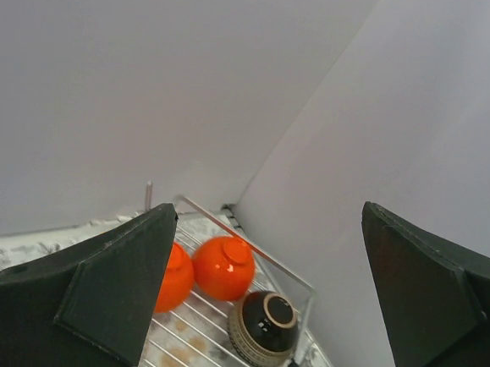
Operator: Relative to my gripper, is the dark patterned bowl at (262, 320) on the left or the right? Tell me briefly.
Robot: Confirmed: left.
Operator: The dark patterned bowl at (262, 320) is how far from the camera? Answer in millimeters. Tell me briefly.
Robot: Its depth is about 454 millimeters.
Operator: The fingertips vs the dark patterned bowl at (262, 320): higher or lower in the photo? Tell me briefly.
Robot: In the photo, the fingertips appear higher than the dark patterned bowl at (262, 320).
